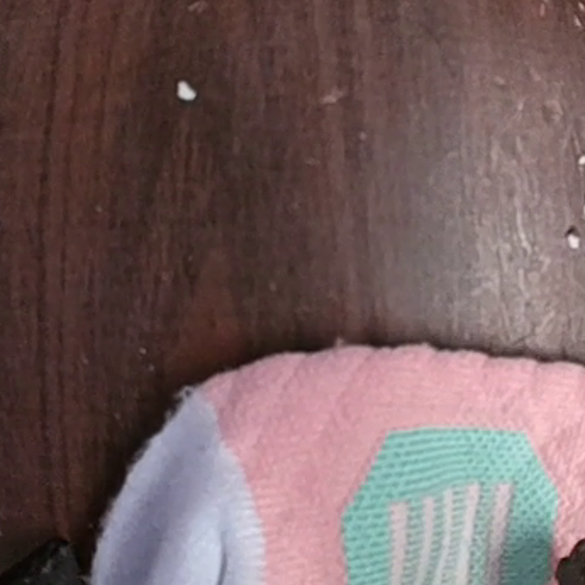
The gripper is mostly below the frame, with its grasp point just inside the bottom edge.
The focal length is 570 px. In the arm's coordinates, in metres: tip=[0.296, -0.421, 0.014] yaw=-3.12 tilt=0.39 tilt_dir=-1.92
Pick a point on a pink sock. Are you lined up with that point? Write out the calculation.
Pink sock: pixel (351, 509)
Spot straight below the gripper: (321, 580)
Offset right in the picture ~ 0.005 m
Offset up in the picture ~ 0.015 m
Picture right, in the arm's axes = (cos(yaw), sin(yaw)) = (cos(-3.12), sin(-3.12)) = (-1.000, -0.022)
Picture up, in the arm's axes = (-sin(yaw), cos(yaw)) = (0.022, -1.000)
Move = offset right * picture right + offset up * picture up = 0.005 * (-1.000, -0.022) + 0.015 * (0.022, -1.000) = (-0.005, -0.015) m
New position = tip + move = (0.296, -0.421) + (-0.005, -0.015) = (0.291, -0.436) m
Distance to move = sqrt((-0.005)**2 + (-0.015)**2) = 0.016 m
Lined up (within 0.02 m)? 0.016 < 0.02, so yes
